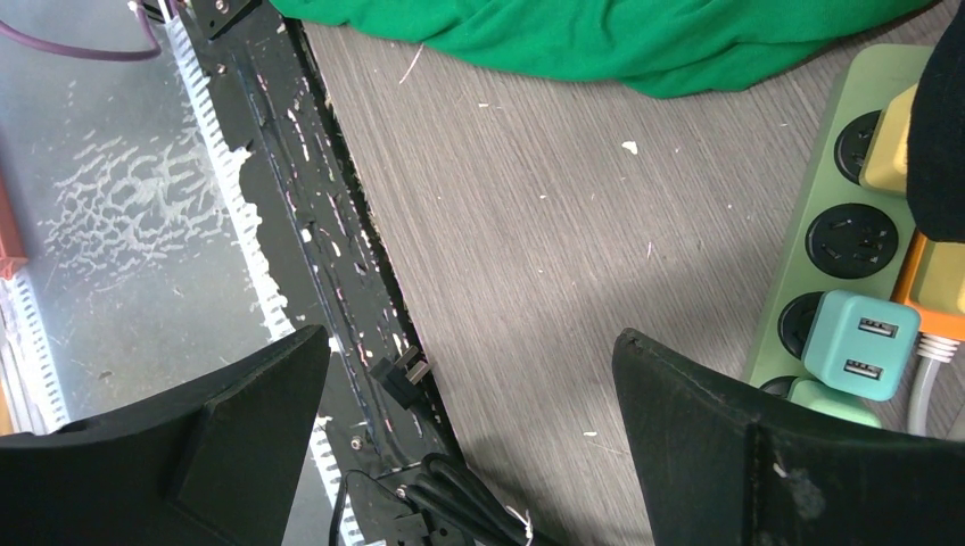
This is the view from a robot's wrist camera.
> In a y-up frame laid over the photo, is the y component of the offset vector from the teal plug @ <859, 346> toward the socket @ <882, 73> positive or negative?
positive
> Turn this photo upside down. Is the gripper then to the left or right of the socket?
right
